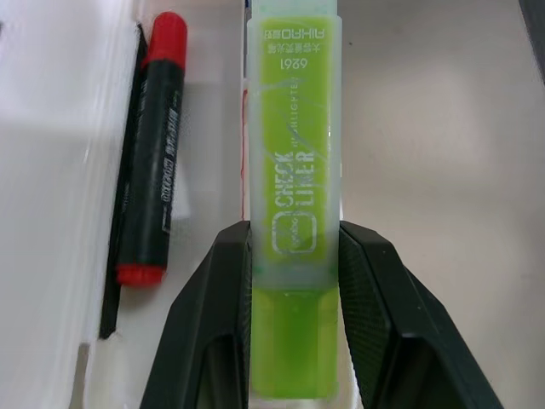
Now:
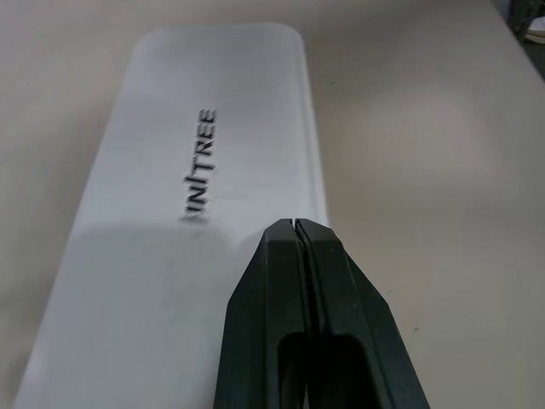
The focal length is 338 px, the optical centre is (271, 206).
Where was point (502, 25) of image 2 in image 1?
out of view
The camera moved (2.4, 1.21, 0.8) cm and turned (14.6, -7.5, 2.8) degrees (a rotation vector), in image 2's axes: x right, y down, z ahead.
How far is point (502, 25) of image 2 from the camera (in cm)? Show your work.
Same point in image 1: out of view, so can't triangulate
Depth ≈ 20.5 cm
